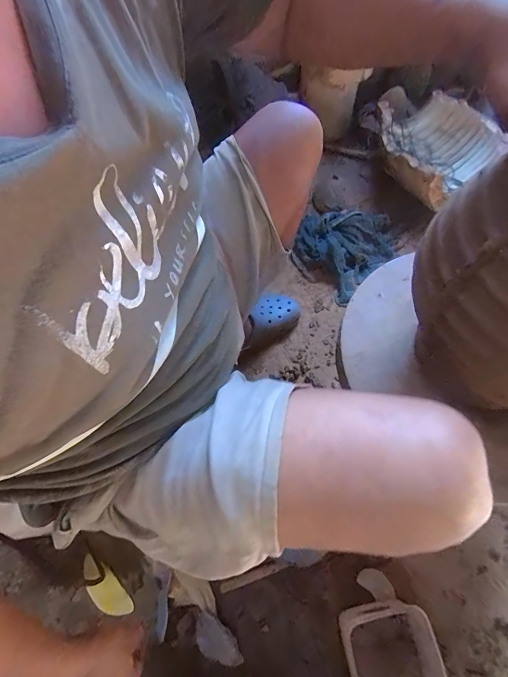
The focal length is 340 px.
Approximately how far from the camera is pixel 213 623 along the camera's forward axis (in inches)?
22.56

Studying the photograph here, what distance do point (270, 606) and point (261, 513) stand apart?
45.2 cm

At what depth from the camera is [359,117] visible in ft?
3.751

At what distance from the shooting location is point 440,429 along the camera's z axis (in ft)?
0.858

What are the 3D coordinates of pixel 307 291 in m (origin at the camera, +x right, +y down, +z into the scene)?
(0.142, -0.124, 0.903)

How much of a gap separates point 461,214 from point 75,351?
355 millimetres

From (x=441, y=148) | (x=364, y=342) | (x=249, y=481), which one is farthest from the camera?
(x=441, y=148)

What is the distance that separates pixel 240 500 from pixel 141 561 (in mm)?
478

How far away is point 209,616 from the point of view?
577 millimetres

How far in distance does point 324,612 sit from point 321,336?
536 millimetres

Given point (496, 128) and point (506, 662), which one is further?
point (496, 128)

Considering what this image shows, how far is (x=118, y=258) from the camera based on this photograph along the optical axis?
0.205 metres

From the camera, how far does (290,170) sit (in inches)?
19.29

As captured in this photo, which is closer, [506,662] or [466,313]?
[466,313]

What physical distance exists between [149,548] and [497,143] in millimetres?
1219

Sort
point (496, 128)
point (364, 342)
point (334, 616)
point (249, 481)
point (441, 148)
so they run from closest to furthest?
1. point (249, 481)
2. point (364, 342)
3. point (334, 616)
4. point (496, 128)
5. point (441, 148)

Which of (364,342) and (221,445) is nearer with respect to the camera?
(221,445)

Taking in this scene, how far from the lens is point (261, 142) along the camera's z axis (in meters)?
0.478

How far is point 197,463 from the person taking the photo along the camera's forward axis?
0.308 m

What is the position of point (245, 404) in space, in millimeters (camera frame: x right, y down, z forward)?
(-9, 66, 340)

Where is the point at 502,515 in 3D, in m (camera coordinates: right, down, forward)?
(0.472, 0.337, 0.646)

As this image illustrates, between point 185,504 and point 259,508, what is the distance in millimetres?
76

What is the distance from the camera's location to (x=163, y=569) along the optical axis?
59.1cm
